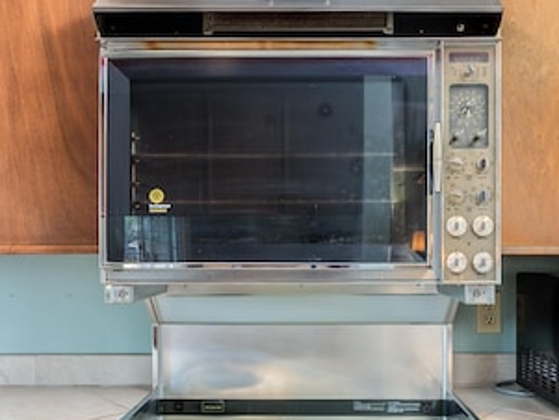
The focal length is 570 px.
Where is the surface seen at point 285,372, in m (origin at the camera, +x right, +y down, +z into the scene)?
(0.02, 0.44, 1.50)

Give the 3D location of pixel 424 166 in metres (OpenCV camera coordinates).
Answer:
(0.30, -0.09, 1.17)

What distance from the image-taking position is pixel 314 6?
1.18 meters

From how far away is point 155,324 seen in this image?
1525 mm

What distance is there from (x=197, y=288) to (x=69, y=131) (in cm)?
48

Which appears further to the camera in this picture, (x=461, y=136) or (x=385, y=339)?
(x=385, y=339)

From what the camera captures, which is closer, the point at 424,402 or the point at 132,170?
the point at 132,170

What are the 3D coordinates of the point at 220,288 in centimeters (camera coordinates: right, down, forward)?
(-15, 20, 143)

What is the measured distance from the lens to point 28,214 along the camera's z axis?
1365mm

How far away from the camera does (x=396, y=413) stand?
146 cm

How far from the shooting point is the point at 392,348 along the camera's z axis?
148cm

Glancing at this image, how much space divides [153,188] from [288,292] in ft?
1.55

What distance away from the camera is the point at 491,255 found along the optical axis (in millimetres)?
1172

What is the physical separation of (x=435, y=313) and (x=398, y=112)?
0.59m

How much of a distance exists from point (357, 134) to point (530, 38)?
1.61ft

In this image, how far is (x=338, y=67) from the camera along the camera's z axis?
3.95 feet

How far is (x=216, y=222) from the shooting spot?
1203 mm

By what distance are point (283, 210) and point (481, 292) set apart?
464 millimetres

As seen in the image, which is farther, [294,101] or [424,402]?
[424,402]

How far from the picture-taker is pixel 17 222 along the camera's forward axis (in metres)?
1.37

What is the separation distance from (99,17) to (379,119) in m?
0.61
